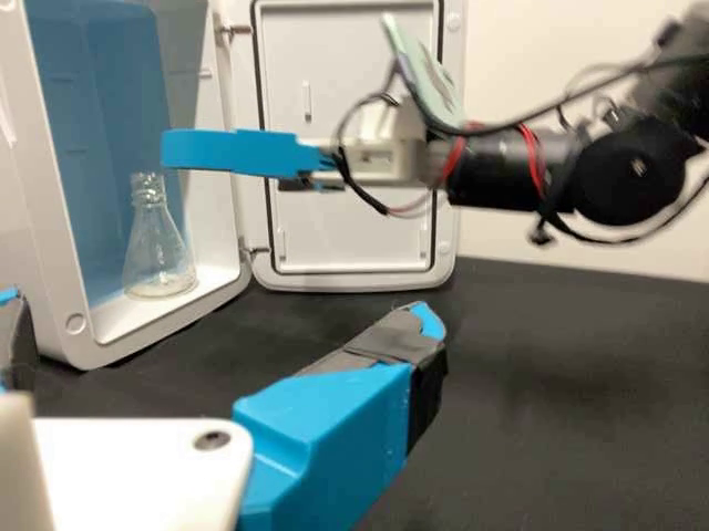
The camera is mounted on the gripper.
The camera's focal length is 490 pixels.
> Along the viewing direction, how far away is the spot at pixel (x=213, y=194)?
62.8 cm
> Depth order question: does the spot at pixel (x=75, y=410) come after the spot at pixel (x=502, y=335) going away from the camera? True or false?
false
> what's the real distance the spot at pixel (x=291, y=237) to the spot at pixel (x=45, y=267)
28.4 cm
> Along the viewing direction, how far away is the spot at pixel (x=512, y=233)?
73.4 cm
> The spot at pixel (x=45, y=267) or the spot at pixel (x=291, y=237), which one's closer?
the spot at pixel (x=45, y=267)
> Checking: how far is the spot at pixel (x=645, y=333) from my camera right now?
52.6 cm
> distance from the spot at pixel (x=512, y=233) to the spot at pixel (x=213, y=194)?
42.8 cm
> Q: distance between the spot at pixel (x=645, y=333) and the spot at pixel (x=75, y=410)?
54.7 cm
